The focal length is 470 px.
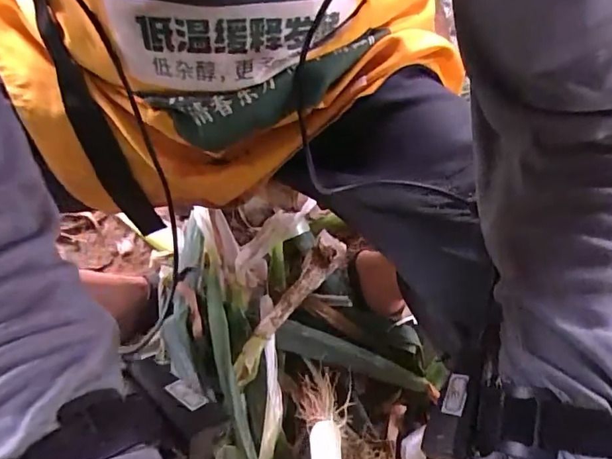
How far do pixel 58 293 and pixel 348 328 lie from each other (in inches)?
20.36

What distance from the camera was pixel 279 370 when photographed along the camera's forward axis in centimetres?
69.9

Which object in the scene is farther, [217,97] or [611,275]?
[217,97]

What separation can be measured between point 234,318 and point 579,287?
21.92 inches

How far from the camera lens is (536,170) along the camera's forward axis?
10.22 inches

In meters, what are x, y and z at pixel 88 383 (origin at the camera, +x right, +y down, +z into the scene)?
(-0.112, 0.081, 0.254)

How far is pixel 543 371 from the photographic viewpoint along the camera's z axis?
0.746ft

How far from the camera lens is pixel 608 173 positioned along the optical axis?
0.771ft

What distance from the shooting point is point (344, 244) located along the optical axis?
77.2 cm

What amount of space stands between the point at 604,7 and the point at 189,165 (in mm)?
361

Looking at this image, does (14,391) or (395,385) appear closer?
(14,391)

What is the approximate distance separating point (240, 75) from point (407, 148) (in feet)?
0.503

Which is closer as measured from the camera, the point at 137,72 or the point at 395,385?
the point at 137,72

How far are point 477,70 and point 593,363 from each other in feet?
0.578

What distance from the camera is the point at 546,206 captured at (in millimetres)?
254

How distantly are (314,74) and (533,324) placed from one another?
279mm

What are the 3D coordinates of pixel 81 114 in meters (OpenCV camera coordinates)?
(-0.206, -0.106, 0.459)

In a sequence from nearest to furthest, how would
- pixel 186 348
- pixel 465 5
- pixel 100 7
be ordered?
pixel 465 5 → pixel 100 7 → pixel 186 348

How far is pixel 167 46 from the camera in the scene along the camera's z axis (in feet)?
1.276

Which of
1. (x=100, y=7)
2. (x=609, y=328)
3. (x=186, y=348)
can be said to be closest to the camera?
(x=609, y=328)

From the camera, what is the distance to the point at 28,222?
0.980 ft

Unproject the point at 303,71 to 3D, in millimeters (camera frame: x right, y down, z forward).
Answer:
(-1, -135, 411)

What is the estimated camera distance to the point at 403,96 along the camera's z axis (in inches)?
16.96
